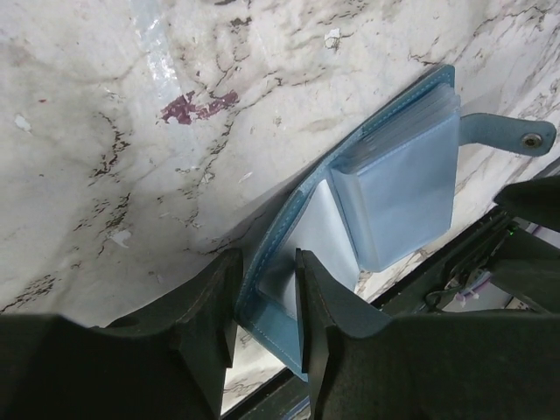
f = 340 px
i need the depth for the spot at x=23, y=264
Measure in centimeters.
10cm
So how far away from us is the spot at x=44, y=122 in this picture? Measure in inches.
3in
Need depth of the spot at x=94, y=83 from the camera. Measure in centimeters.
9cm
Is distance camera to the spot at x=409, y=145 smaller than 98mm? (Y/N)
N
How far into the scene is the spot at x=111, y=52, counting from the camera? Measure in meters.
0.09m
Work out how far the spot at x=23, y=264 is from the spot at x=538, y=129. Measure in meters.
0.23m
